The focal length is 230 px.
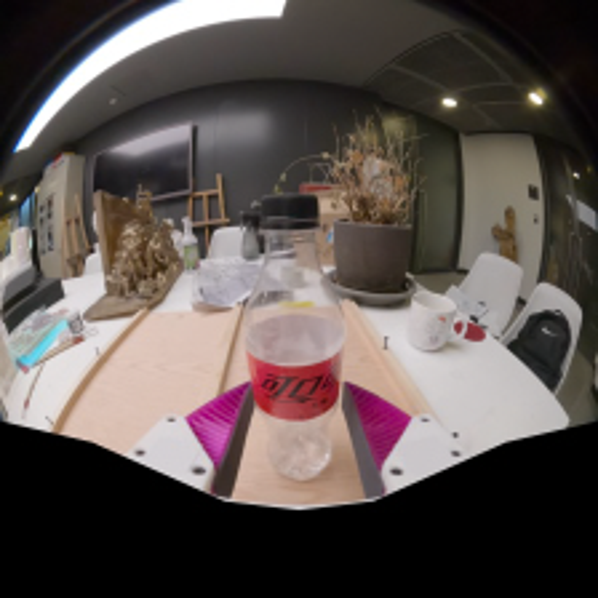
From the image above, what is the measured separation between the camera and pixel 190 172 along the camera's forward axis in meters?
2.004

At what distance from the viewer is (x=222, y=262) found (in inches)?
37.53

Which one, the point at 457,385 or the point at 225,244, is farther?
the point at 225,244

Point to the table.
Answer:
[524, 393]

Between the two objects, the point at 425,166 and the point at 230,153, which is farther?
the point at 425,166

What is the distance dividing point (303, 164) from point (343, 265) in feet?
7.246

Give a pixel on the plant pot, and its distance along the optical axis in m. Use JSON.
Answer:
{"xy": [372, 254], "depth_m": 0.531}

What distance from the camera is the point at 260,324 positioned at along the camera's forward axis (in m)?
0.122

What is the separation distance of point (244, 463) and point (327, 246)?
3.498 ft

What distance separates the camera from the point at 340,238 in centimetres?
57.3

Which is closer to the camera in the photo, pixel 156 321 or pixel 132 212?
pixel 156 321

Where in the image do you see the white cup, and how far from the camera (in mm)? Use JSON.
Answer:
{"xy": [431, 324], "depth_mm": 353}

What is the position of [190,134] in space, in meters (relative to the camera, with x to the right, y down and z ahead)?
(-1.187, -1.764, 1.836)

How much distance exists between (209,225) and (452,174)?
372.5cm

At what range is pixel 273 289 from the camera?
12.2 cm

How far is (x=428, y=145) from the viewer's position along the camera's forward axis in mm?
2551

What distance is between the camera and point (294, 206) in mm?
113

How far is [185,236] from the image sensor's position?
2.659ft

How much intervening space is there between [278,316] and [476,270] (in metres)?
1.506

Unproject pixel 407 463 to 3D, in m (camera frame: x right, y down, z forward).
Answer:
(0.040, 0.061, 0.063)
